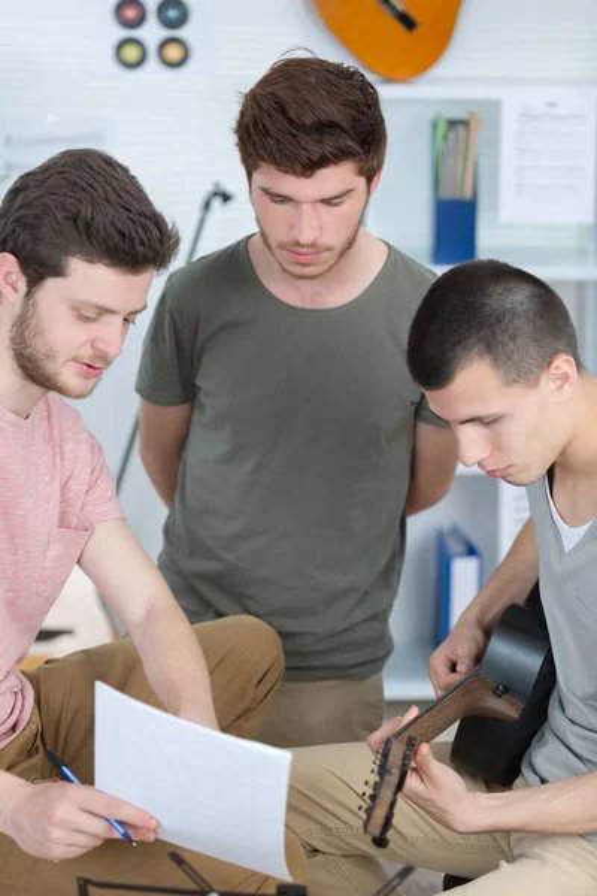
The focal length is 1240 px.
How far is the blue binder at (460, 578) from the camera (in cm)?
342.2
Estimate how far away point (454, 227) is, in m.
3.297
